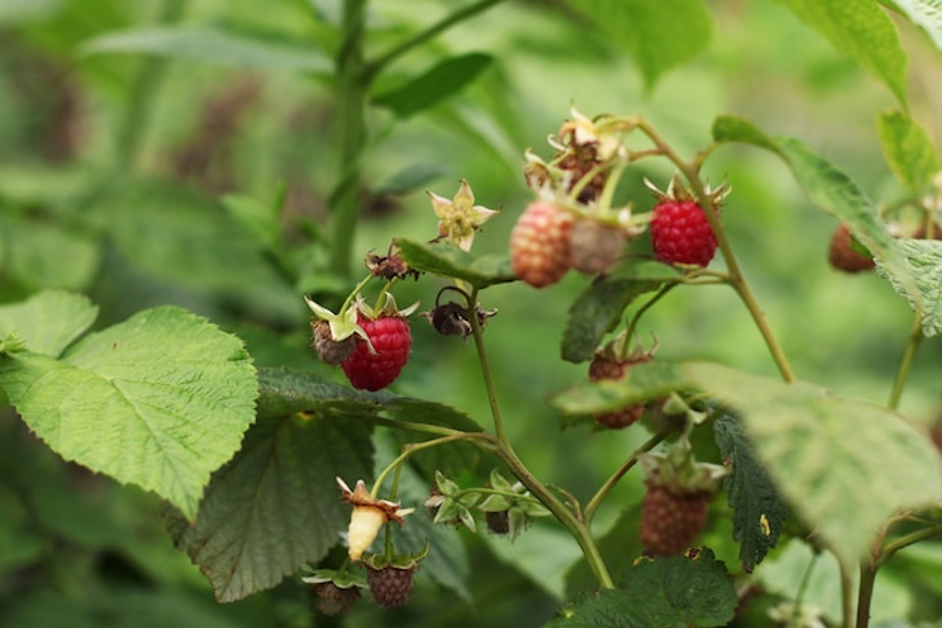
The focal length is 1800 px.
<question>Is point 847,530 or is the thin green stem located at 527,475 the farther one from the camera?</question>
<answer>thin green stem located at 527,475</answer>
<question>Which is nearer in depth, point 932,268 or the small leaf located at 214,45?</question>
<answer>point 932,268</answer>
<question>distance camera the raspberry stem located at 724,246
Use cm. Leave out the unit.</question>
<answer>35.4</answer>
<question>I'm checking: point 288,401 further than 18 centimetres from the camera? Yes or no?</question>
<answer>yes</answer>
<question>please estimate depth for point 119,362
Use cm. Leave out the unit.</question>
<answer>39.7</answer>
